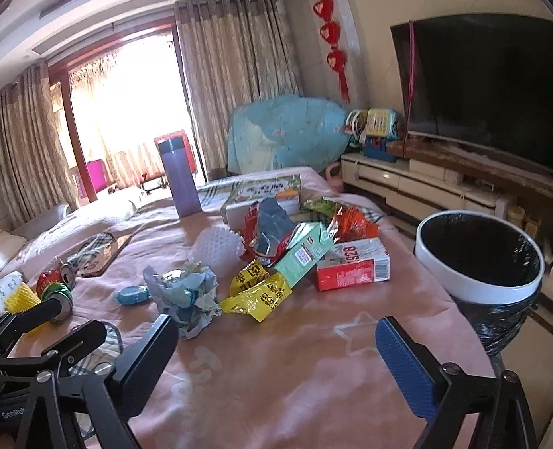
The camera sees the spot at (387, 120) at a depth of 128.2 cm.
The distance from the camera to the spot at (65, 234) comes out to 106.9 cm.
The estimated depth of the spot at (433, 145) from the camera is 108.5 cm.
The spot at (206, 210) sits 54.6 cm from the camera.
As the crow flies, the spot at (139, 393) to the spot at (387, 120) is 157.9 cm.
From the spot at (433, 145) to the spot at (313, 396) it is 137.1 cm.
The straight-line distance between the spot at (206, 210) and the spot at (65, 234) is 122.6 cm.
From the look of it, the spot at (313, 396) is 14.4 cm from the camera.
